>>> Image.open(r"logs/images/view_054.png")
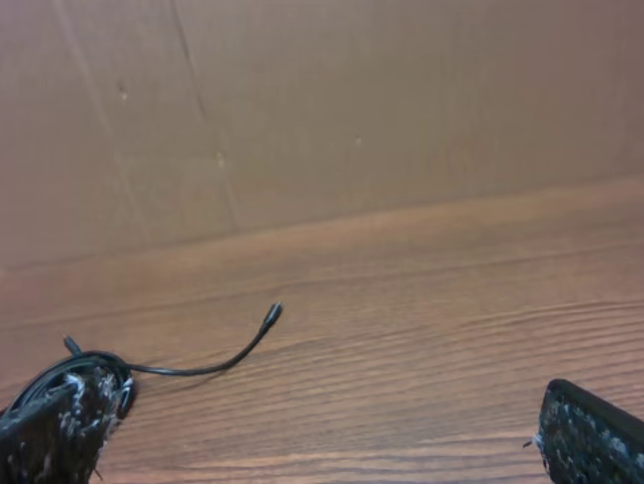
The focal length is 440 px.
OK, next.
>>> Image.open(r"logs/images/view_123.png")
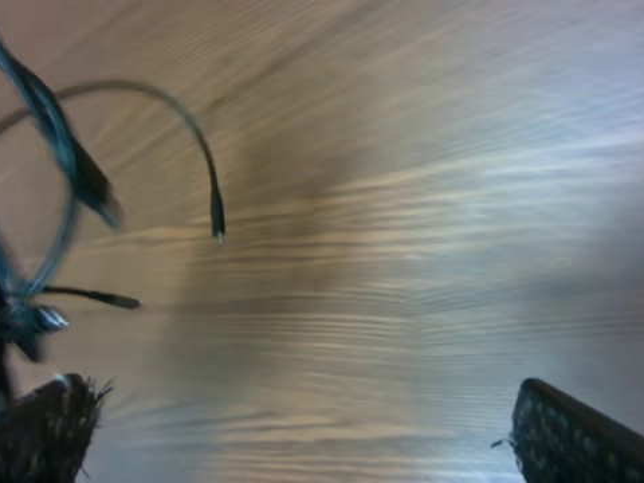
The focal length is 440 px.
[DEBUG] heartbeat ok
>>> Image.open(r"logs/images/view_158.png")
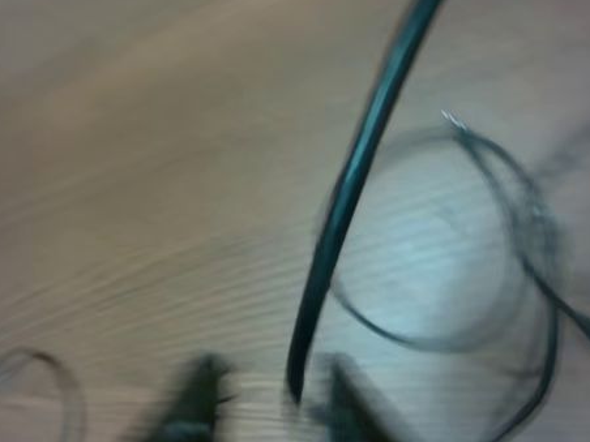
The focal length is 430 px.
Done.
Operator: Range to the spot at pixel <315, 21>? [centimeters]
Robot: 38.6
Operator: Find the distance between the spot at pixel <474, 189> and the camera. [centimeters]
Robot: 31.5
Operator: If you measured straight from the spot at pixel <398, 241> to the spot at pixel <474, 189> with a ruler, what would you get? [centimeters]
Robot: 6.7
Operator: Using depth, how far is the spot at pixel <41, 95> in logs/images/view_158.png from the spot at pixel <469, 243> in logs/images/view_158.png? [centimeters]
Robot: 52.9
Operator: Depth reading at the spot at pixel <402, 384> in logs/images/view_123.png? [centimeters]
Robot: 28.5
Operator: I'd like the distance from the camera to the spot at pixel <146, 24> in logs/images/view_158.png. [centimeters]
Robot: 45.4
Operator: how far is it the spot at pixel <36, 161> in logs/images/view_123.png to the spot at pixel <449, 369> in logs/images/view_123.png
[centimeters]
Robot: 52.0
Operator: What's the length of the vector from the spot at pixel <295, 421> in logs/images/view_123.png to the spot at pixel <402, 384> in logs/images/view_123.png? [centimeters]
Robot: 10.0
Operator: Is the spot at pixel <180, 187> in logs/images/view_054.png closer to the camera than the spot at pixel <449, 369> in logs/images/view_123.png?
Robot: No.
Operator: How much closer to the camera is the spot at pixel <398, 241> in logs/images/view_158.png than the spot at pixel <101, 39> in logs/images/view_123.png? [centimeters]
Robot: 9.6
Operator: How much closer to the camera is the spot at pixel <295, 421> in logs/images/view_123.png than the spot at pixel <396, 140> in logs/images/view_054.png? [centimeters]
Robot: 25.0
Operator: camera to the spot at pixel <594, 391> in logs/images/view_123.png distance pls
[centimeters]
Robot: 22.9
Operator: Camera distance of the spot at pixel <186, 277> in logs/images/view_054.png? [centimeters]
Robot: 56.9
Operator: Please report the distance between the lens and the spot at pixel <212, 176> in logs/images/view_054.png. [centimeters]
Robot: 62.0
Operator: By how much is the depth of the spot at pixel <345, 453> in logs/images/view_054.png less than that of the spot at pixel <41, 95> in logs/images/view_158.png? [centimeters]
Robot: 21.4
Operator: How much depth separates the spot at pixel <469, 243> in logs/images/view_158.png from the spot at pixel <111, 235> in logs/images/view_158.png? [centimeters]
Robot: 13.4
